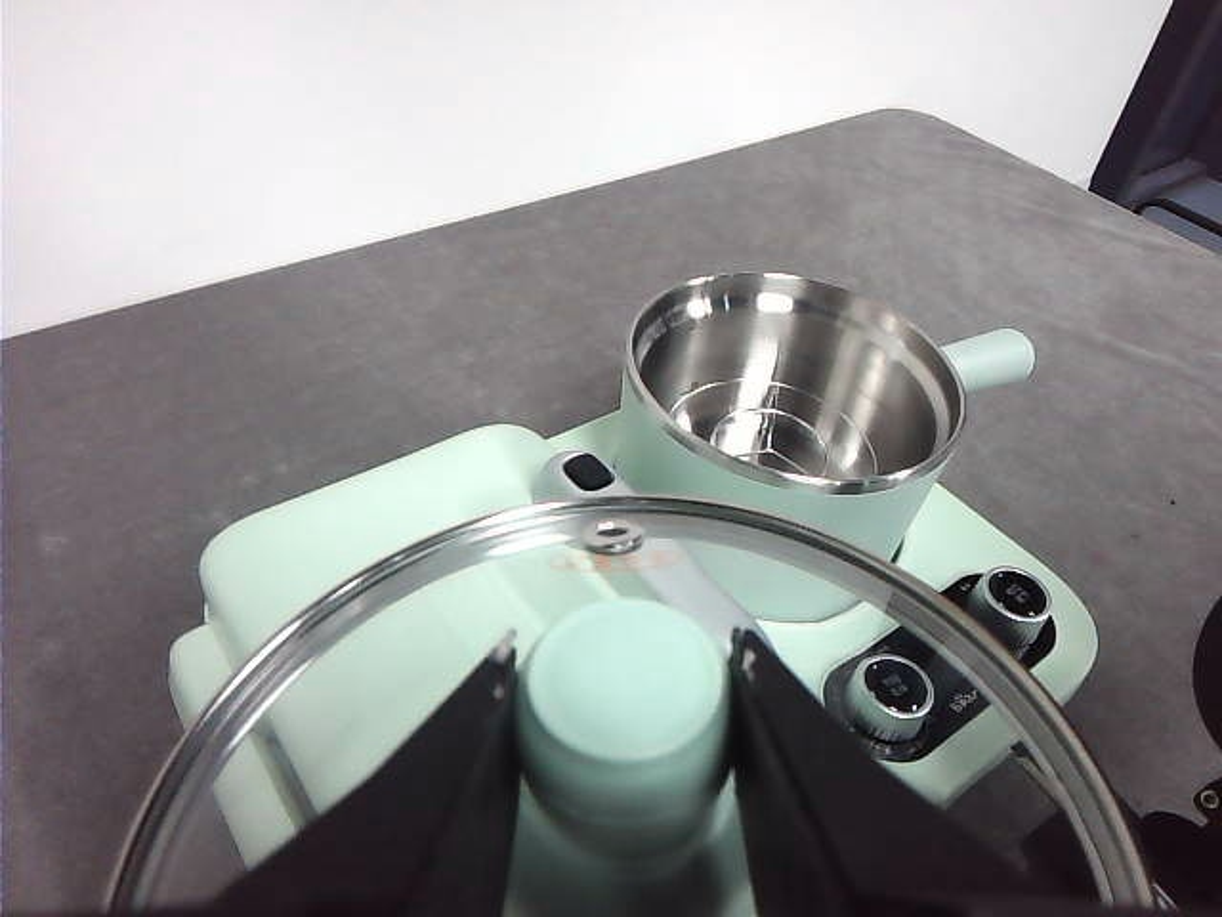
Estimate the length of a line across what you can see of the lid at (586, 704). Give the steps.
Actual size ≈ 14.5 cm
Endpoints: (209, 704), (1054, 704)
Size in the image = 1054 - 209 = 845 px
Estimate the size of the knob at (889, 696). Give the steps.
Actual size ≈ 3.6 cm
Endpoints: (869, 736), (908, 659)
Size in the image = √((908 - 869)² + (736 - 659)²) = 86 px
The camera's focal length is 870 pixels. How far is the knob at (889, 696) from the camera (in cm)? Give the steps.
Depth = focal length × actual size / size in the image = 870 × 3.6 / 86 = 36.4 cm
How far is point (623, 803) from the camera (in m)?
0.10
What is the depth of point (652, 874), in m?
0.11
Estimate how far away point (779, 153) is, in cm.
90.0
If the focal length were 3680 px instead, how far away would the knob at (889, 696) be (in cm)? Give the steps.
Depth = focal length × actual size / size in the image = 3680 × 3.6 / 86 = 154.0 cm
